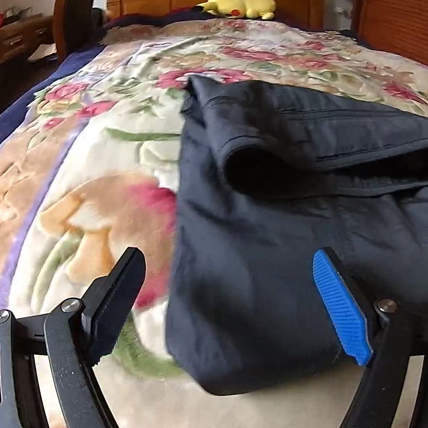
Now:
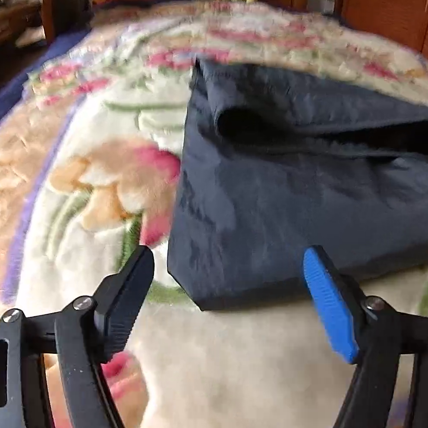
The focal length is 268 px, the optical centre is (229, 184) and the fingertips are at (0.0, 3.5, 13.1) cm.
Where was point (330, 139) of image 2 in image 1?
[352, 173]
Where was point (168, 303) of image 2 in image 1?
[160, 377]
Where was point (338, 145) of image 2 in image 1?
[360, 181]
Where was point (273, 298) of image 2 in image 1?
[281, 376]
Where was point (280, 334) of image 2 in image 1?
[286, 419]
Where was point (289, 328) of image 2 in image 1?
[296, 412]
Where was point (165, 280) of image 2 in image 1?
[157, 349]
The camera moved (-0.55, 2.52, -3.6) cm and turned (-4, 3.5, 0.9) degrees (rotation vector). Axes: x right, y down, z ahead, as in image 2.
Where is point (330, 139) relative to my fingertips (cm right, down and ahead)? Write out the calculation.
Match in image 1: (352, 173)
Lens distortion: too large to triangulate
Depth: about 21.9 cm
Right of the camera: about 8.8 cm
Down from the camera: about -4.0 cm
Offset = (right, down, depth) - fingertips = (8.8, -4.0, 21.9) - (0.0, 3.5, 13.1) = (8.8, -7.5, 8.8) cm
Between the fingers? no
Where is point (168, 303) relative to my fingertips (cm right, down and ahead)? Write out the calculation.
Match in image 1: (160, 377)
Lens distortion: too large to triangulate
Depth: about 15.9 cm
Right of the camera: about -4.0 cm
Down from the camera: about 7.7 cm
Offset = (right, down, depth) - fingertips = (-4.0, 7.7, 15.9) - (0.0, 3.5, 13.1) = (-4.0, 4.2, 2.8) cm
Between the fingers? no
